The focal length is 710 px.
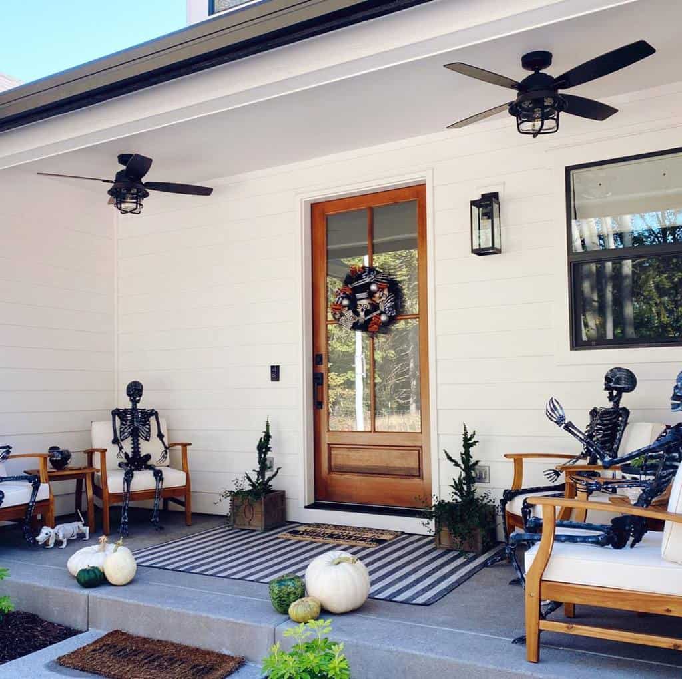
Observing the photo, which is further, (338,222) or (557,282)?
(338,222)

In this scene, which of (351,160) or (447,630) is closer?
(447,630)

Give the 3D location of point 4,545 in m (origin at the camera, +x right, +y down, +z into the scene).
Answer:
(-2.20, 1.35, 4.64)

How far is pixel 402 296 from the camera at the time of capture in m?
5.24

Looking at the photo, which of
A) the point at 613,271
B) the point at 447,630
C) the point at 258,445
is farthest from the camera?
the point at 258,445

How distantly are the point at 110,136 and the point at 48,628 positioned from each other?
2733 millimetres

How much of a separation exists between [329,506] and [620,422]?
7.58 ft

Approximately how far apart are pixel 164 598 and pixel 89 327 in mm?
3246

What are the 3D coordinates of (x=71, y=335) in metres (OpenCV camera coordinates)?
(-2.25, -0.03, 5.92)

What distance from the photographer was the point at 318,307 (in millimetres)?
5539

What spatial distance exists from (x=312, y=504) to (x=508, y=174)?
9.14 feet

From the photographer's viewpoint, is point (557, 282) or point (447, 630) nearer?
point (447, 630)

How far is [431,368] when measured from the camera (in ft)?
16.1

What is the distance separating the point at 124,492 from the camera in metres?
4.98

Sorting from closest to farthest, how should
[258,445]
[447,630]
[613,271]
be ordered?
[447,630] → [613,271] → [258,445]

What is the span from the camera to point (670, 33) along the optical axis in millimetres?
3516

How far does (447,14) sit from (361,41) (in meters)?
0.42

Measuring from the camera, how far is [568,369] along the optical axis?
14.5ft

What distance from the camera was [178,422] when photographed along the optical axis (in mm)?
5988

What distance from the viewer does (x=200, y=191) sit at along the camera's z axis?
5.18 metres

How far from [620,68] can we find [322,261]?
9.23 feet

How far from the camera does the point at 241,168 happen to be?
18.5 ft

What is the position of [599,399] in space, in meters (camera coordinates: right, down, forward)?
(1.57, 0.37, 4.30)
